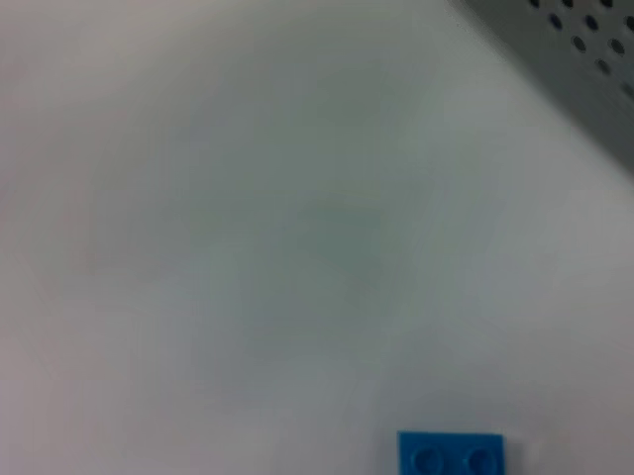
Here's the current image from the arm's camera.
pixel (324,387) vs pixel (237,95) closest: pixel (324,387)
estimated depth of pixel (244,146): 229 millimeters
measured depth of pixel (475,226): 215 millimeters
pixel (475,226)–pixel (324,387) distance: 78 millimeters
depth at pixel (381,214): 218 millimeters
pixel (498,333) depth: 204 millimeters
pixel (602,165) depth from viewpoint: 215 millimeters
